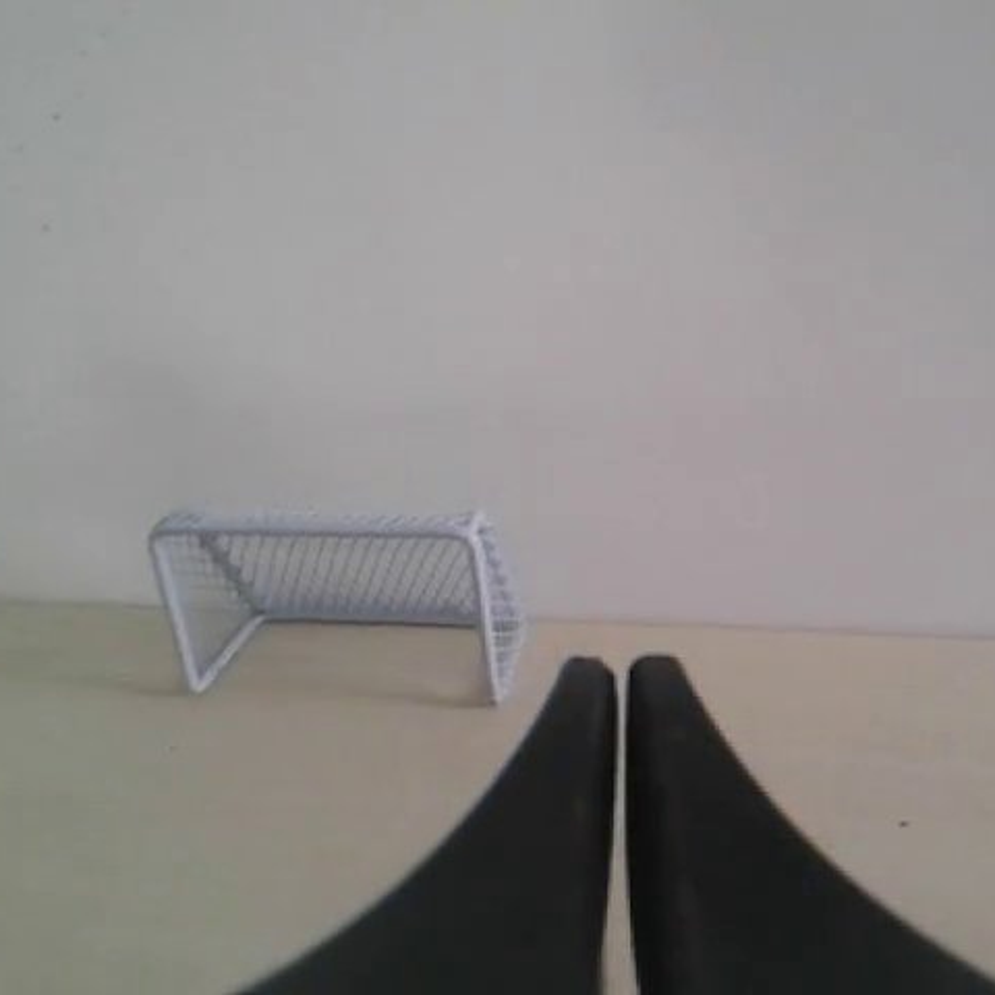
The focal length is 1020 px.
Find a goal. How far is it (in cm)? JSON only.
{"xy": [233, 575], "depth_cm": 69.1}
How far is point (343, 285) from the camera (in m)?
0.614
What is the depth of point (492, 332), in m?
0.616
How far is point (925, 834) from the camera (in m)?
0.522
